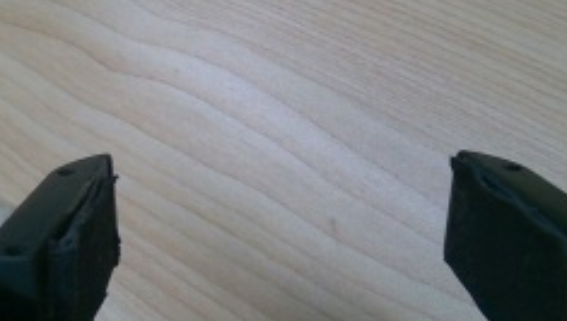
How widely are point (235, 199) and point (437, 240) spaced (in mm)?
59

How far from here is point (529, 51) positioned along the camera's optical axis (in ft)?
0.572

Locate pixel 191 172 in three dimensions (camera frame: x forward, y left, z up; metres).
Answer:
(0.163, 0.029, -0.004)

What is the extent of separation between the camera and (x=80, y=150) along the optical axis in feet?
0.553

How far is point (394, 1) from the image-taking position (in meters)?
0.186

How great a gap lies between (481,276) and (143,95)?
12.5cm

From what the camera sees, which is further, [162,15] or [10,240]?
[162,15]

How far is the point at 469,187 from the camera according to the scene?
94 millimetres

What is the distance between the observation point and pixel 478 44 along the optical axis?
0.177m

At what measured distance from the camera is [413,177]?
0.158 m

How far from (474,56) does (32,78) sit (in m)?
0.153

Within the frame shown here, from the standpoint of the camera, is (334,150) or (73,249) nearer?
(73,249)

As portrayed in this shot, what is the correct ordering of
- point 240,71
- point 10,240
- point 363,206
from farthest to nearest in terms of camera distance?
point 240,71, point 363,206, point 10,240

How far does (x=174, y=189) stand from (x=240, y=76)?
0.045m

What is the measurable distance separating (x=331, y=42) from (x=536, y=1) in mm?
70

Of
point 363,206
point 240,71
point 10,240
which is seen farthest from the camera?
point 240,71

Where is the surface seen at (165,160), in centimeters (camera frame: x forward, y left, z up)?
(16.5, 3.8, 0.0)

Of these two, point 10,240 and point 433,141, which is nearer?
point 10,240

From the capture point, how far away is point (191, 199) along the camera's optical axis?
0.522ft

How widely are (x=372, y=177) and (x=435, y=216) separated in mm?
21

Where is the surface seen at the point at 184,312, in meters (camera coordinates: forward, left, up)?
(0.145, 0.028, -0.042)

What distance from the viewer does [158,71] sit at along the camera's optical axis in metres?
0.180

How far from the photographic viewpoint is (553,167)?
0.157 meters
